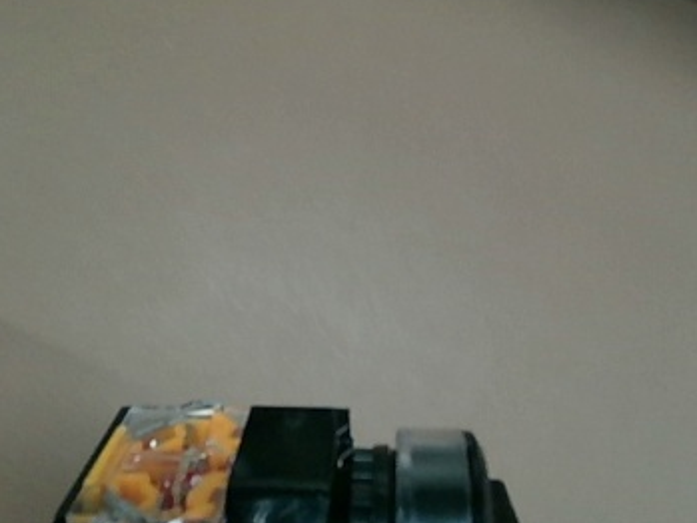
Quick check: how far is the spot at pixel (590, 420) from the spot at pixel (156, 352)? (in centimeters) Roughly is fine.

25 centimeters

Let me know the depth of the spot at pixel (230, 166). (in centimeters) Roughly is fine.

46 centimeters

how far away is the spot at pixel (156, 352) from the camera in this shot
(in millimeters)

433 millimeters

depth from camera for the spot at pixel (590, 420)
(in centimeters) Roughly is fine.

45 centimeters

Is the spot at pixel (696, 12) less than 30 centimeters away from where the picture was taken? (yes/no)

no

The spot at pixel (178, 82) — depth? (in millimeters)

461 millimeters

